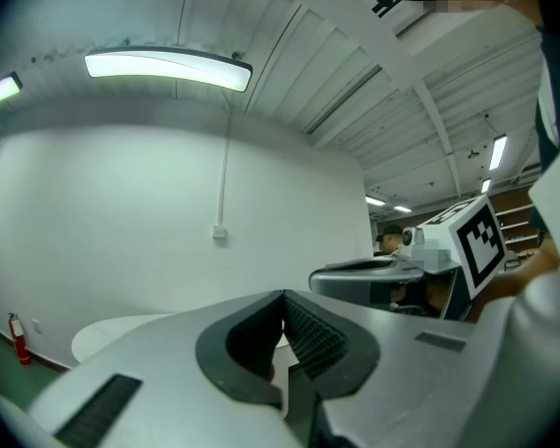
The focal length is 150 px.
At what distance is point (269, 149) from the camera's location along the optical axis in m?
1.41

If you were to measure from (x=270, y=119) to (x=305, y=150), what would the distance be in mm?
553

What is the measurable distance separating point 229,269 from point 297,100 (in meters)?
1.70

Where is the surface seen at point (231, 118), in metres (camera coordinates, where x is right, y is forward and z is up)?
(-0.496, 1.272, 1.056)

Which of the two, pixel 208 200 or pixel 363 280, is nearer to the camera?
pixel 363 280

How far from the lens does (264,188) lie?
1314 mm

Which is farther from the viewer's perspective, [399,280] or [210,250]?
[210,250]

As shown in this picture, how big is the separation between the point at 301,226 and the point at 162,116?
1.69m

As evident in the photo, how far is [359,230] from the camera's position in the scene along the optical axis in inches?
73.18

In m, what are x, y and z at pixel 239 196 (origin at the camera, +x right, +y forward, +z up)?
(-0.337, 1.199, 0.229)

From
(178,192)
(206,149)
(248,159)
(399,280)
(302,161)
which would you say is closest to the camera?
(399,280)

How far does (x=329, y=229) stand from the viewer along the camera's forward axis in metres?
1.60

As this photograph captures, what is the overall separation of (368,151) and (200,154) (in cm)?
231.9

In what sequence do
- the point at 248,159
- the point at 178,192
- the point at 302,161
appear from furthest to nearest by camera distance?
the point at 302,161 → the point at 248,159 → the point at 178,192

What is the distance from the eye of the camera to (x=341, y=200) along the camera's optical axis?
1.78m

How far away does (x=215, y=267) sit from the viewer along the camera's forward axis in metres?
1.03

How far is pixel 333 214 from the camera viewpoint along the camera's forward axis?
65.65 inches

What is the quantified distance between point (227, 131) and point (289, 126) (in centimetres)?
78.7

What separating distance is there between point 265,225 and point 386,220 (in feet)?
19.87

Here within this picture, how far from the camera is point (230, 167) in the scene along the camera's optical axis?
120.0 cm

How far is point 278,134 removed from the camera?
4.922ft

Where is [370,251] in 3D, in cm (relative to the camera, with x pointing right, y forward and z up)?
(127.9, 191.8, -40.6)

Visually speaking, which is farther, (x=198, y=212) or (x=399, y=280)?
(x=198, y=212)
